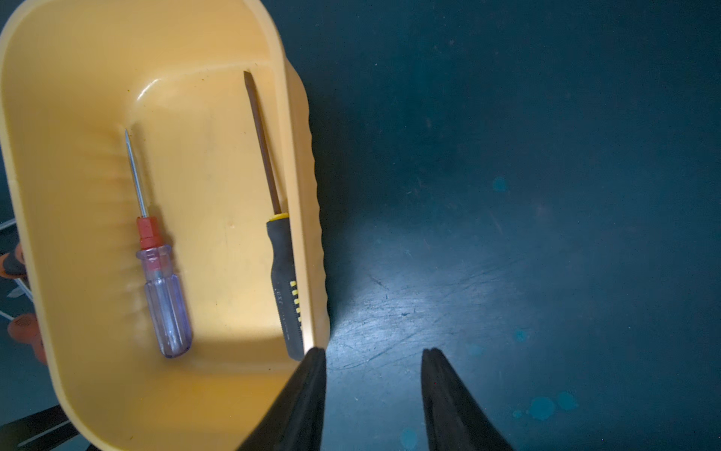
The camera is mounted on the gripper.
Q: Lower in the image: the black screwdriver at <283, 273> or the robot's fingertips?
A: the robot's fingertips
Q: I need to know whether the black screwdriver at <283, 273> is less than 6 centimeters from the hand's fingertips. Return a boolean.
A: false
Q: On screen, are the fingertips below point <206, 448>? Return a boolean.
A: false
